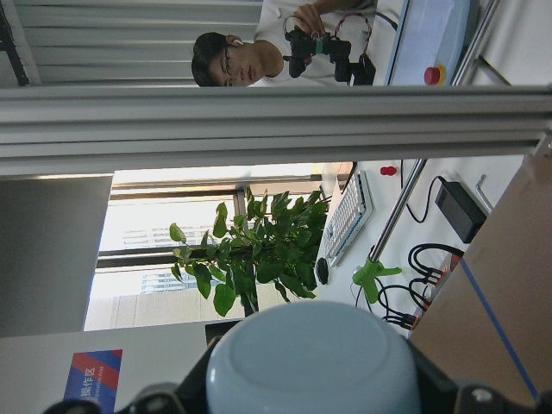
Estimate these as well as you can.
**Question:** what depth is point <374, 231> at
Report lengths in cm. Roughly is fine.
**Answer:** 106 cm

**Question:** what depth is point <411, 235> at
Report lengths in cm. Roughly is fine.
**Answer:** 86 cm

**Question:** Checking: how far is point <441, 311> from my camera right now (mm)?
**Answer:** 622 mm

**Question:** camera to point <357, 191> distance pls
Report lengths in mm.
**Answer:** 1094 mm

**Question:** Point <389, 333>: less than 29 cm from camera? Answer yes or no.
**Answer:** yes

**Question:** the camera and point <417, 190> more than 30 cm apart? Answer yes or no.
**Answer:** yes

